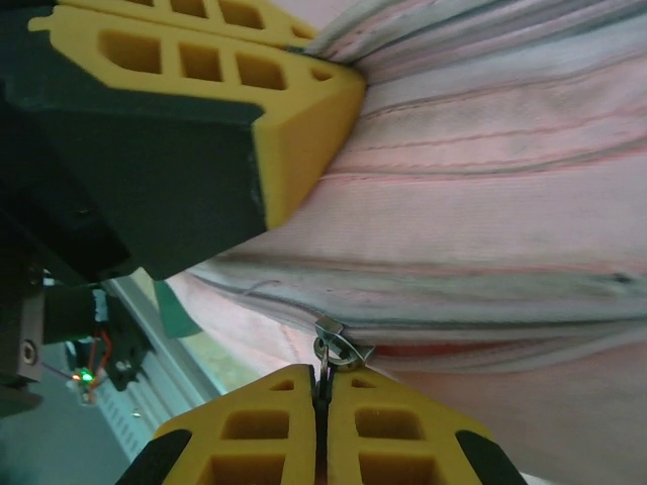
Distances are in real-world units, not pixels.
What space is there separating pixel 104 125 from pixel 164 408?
39.5cm

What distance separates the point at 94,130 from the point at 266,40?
4.5 centimetres

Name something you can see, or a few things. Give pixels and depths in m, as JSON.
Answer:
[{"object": "bag", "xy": [505, 152], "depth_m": 0.076}]

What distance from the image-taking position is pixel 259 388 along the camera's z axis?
0.257ft

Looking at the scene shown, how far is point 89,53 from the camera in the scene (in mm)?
66

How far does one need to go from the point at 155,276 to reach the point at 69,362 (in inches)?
19.53

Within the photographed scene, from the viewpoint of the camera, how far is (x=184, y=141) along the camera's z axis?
70 mm

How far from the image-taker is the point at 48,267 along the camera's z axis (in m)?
0.093

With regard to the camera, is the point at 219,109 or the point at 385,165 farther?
the point at 385,165

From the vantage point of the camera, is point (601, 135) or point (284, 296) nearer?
point (601, 135)

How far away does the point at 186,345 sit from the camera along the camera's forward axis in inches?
14.88

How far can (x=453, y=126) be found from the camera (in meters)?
0.083

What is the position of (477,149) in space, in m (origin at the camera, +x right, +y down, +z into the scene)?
(0.031, -0.018, 0.079)

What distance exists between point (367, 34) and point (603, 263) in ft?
0.210

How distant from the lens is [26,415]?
0.543 meters

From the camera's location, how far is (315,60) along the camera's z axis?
0.091 metres

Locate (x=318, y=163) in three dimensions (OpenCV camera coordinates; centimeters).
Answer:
(-0.1, -1.8, 9.6)
